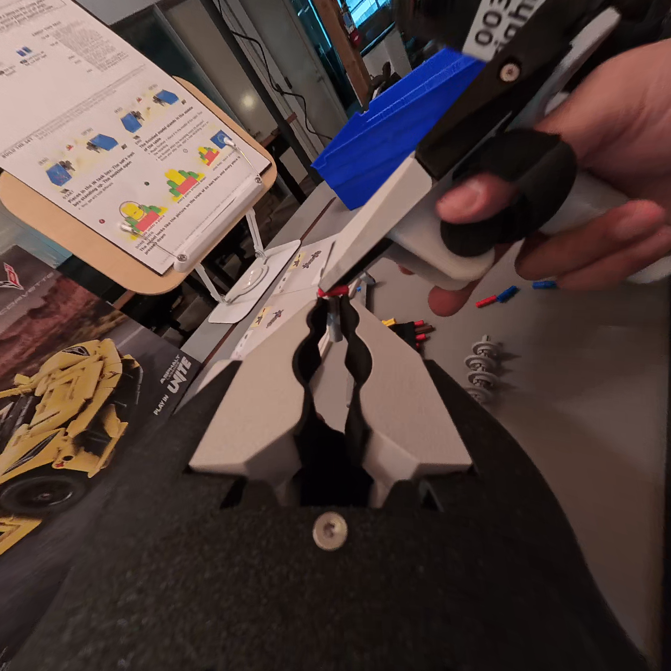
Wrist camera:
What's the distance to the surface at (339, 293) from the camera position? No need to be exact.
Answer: Around 14 centimetres.
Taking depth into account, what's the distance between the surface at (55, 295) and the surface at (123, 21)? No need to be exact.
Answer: Looks like 462 centimetres.
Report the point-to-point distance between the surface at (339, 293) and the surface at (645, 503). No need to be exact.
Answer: My estimate is 16 centimetres.
